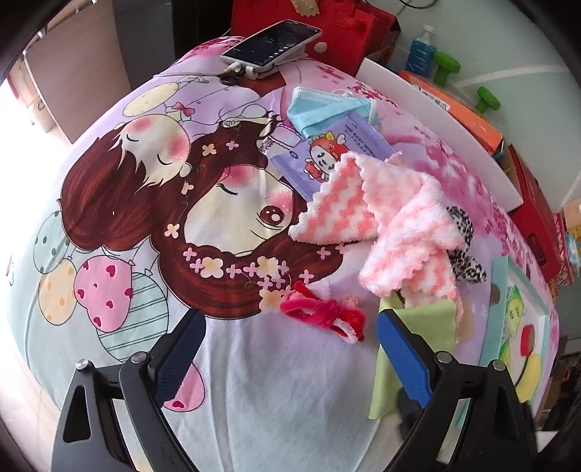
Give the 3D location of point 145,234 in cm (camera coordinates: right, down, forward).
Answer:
(-11.3, -1.2, 14.9)

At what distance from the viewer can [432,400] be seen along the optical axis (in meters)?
0.046

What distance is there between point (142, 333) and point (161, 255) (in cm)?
6.1

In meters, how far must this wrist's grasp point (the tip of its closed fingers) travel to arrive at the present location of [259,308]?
0.029

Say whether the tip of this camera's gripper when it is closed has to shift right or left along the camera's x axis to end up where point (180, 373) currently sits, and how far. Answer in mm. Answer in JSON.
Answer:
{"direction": "left", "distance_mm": 46}

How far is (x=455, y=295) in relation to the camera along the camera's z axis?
13.1 cm

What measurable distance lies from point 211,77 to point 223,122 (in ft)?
0.310

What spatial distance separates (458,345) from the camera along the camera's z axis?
6.74 inches

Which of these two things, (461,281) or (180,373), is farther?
(461,281)

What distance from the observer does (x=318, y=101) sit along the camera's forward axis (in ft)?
0.655

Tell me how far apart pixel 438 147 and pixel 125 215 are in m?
0.400

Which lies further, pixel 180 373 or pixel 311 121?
pixel 311 121

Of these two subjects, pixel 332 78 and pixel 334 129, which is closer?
pixel 334 129

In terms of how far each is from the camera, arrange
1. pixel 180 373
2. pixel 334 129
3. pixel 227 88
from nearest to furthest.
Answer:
pixel 180 373
pixel 334 129
pixel 227 88

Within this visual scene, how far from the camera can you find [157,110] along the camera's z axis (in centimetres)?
16.5

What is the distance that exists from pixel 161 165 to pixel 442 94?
46.5 centimetres

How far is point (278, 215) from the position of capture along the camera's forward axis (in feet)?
0.575

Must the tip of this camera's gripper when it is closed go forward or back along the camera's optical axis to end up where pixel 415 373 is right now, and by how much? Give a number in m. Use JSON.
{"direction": "back", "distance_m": 0.064}

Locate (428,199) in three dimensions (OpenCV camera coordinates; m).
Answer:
(0.102, -0.037, 0.138)

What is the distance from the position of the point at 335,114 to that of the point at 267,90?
0.331ft

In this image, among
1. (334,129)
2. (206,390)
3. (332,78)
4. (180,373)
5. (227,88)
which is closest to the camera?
(180,373)

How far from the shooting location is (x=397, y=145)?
232mm

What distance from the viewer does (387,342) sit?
0.312 ft

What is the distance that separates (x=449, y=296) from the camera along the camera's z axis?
131 millimetres

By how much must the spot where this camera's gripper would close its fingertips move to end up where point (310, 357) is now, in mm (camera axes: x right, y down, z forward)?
(15, 42, 16)

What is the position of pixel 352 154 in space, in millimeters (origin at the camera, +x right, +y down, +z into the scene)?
(50, -75, 161)

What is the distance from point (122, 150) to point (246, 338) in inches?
7.90
